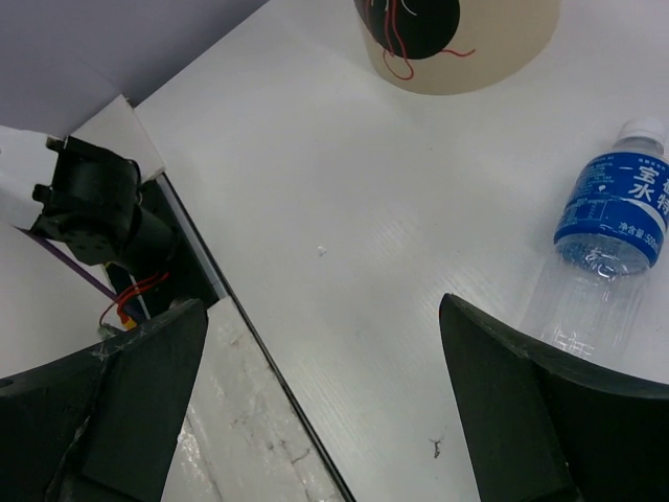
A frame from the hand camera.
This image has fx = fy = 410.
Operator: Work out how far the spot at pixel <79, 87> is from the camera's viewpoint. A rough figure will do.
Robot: That's 22 in.
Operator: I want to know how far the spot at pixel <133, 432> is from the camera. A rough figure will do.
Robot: It's about 4 in away.
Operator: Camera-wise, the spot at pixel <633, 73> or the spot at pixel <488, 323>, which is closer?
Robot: The spot at pixel <488, 323>, I think.
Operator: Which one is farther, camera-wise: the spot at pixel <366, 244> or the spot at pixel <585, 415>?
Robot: The spot at pixel <366, 244> is the farther one.
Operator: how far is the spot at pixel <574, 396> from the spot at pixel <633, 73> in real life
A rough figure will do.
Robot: About 17 in apart.
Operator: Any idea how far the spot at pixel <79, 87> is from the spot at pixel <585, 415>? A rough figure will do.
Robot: Straight line: 27 in.
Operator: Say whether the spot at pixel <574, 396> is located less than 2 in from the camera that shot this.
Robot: no
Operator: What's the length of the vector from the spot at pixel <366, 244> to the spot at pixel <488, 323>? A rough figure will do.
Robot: approx 11 in
